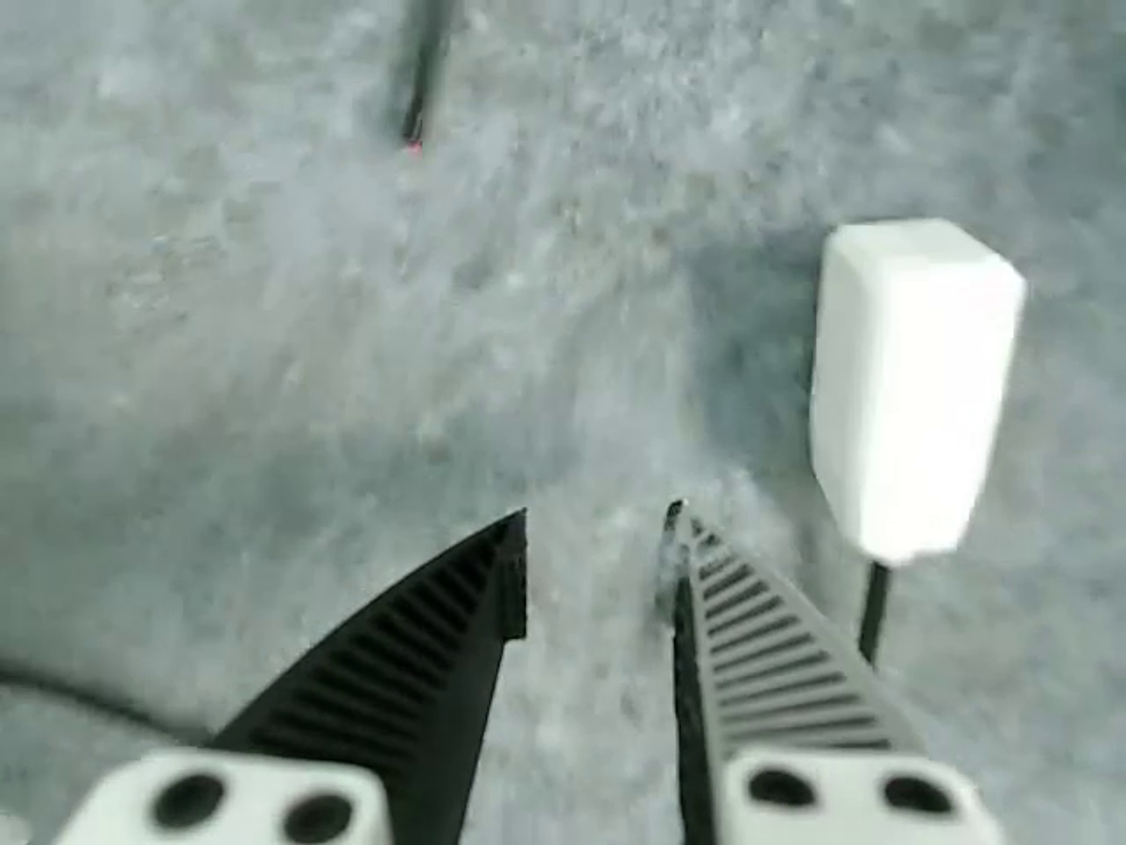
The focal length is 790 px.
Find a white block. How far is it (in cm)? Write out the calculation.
Position in the image: (915, 388)
Opposite edges: (811, 380), (1001, 402)
Size in the image = sqrt((1001 - 811)^2 + (402 - 380)^2) = 191 px
Physical size ≈ 3.0 cm
Depth = focal length * physical size / size in the image = 790 * 3.0 / 191 = 12.4 cm
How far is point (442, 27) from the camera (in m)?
0.12
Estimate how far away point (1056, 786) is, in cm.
19.0
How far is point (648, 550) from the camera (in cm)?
16.0
